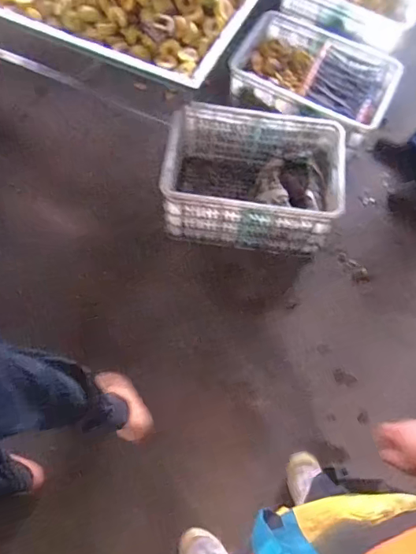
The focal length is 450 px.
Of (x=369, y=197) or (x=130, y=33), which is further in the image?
(x=369, y=197)

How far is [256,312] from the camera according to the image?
4.592 feet

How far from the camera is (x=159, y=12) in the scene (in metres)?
1.197

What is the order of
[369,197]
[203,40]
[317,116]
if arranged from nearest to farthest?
[203,40]
[317,116]
[369,197]

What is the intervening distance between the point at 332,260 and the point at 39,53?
1.252 metres

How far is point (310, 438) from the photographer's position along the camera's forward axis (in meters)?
1.283

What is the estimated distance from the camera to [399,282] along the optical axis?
1424mm

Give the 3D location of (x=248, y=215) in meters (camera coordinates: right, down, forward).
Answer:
(0.116, -0.177, 1.273)

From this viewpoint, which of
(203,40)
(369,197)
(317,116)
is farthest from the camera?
(369,197)

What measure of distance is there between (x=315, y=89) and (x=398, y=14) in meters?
0.658

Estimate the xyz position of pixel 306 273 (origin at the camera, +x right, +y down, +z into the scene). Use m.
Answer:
(0.313, -0.011, 1.411)

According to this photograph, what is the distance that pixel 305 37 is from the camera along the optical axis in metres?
1.503

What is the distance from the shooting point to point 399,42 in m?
1.573

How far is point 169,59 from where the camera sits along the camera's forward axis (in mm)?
1202

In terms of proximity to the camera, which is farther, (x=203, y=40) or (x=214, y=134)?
(x=214, y=134)

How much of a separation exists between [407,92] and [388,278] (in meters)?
0.781

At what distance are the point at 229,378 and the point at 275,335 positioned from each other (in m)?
0.202

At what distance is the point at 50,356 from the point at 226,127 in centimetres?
85.2

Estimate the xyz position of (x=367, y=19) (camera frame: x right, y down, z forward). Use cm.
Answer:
(56.4, -91.1, 155.4)

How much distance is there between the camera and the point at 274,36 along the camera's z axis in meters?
1.541

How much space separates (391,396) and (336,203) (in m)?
0.591

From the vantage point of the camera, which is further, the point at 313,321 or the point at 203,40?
the point at 313,321

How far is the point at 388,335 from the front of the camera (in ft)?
4.559
